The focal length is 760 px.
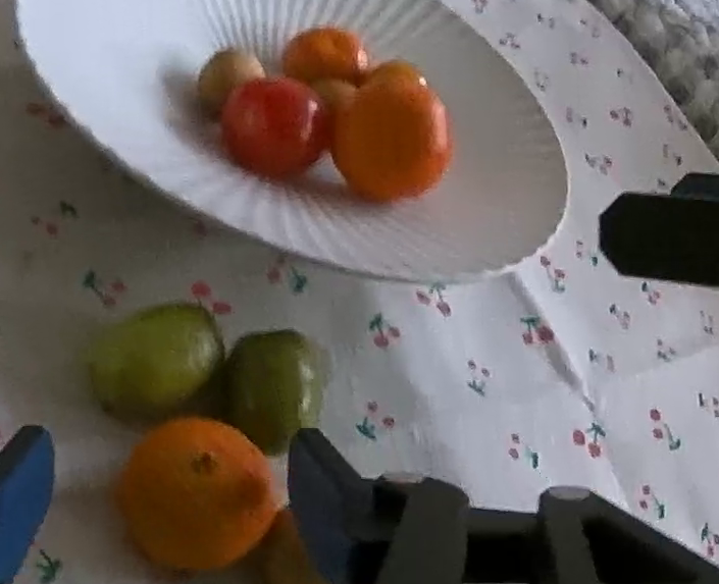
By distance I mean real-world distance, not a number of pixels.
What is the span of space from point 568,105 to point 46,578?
35.0 cm

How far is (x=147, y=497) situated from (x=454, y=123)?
8.29 inches

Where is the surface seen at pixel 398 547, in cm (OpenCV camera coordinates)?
(0.6, 3.0, 8.8)

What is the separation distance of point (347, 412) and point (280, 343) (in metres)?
0.036

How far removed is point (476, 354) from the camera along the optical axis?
26.0 centimetres

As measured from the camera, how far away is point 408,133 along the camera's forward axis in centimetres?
24.7

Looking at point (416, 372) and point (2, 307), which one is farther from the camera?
point (416, 372)

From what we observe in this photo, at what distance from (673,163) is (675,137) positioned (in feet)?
0.075

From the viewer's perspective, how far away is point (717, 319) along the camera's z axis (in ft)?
1.123

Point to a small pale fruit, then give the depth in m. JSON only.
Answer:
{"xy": [230, 76], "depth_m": 0.261}

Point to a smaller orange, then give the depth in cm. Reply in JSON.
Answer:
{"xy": [325, 54], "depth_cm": 28.8}

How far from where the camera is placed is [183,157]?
22.8 cm

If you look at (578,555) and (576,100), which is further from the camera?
(576,100)

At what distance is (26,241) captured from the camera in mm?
210

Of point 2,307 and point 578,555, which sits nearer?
point 578,555

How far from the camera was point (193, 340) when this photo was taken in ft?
0.622

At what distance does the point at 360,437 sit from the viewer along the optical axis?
0.716 feet

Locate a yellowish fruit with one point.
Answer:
(300, 574)

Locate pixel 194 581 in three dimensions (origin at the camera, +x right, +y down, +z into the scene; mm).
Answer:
(-37, 70, 171)

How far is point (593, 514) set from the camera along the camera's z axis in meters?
0.096
